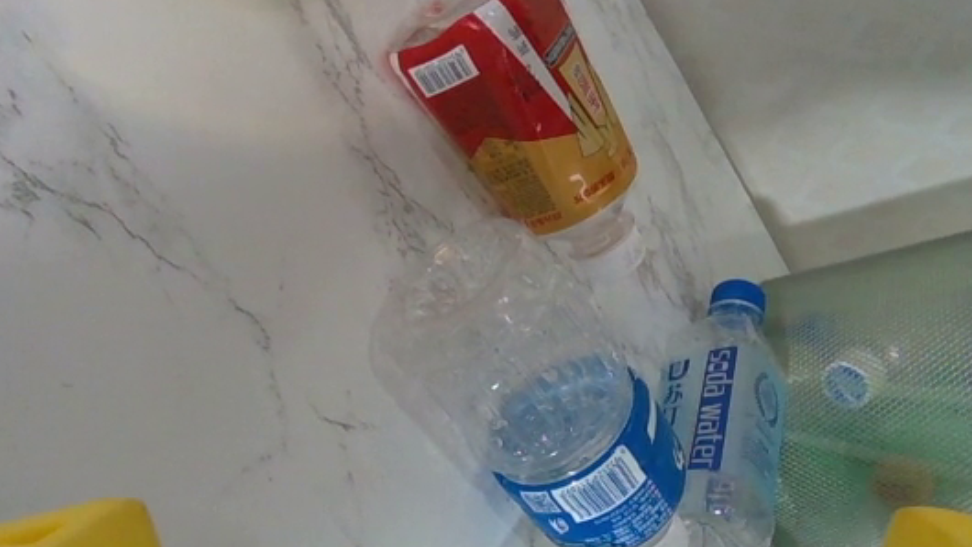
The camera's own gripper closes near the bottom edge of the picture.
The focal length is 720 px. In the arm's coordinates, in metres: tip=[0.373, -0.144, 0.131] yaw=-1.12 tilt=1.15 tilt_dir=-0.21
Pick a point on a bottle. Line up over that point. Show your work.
Bottle: at (723, 402)
Spot straight below the gripper: (100, 532)
Error right in the image ≈ 0.269 m
Error up in the image ≈ 0.065 m
Image right, in the arm's axes = (cos(yaw), sin(yaw)) = (cos(-1.12), sin(-1.12)) = (0.436, -0.900)
Image up, in the arm's axes = (-sin(yaw), cos(yaw)) = (0.900, 0.436)
Move = error right × image right + error up × image up = 0.269 × (0.436, -0.900) + 0.065 × (0.900, 0.436) = (0.176, -0.214) m
New position = tip + move = (0.373, -0.144) + (0.176, -0.214) = (0.549, -0.358) m
Distance to move = √(0.176² + (-0.214)²) = 0.277 m
Lined up before moving (within 0.02 m)? 0.277 ≥ 0.02, so no
